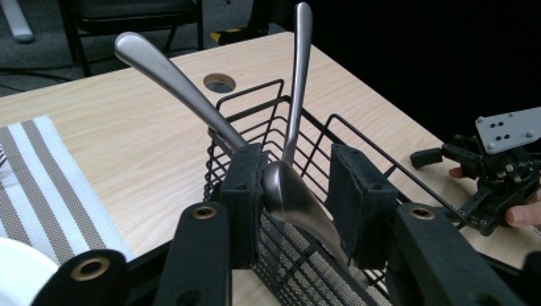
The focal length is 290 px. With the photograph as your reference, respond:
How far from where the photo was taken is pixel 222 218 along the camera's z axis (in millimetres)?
68

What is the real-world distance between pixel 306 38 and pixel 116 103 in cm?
27.0

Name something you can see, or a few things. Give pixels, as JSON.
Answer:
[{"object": "spoon", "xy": [297, 202]}]

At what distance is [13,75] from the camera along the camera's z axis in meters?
1.20

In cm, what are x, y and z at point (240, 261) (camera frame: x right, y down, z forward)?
(-0.8, 3.1, 8.1)

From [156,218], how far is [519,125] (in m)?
0.37

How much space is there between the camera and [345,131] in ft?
1.41

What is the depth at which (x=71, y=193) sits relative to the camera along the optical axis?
0.28 meters

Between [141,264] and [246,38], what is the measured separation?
177.0 cm

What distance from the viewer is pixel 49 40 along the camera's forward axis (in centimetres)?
139.1

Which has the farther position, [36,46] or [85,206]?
[36,46]

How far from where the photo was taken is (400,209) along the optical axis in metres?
0.07

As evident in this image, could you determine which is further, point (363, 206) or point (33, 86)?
point (33, 86)

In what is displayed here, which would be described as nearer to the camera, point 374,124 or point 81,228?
point 81,228

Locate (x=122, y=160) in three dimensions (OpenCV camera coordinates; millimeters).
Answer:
(-163, 8, 315)

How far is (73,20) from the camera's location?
89.0 cm

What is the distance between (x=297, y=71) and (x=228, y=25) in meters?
1.79

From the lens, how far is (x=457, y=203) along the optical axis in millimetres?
383
